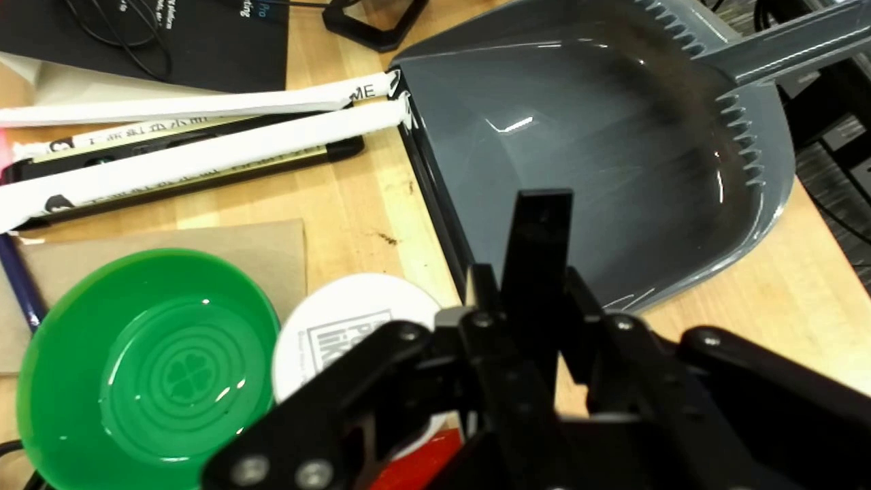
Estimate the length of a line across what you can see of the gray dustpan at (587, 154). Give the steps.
Real span ~ 22.4 cm
Edge pixels: (409, 154), (793, 154)
Span in the image = 793 - 409 = 384 px
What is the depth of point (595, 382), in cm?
12.9
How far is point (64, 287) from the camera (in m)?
0.301
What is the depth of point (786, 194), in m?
0.261
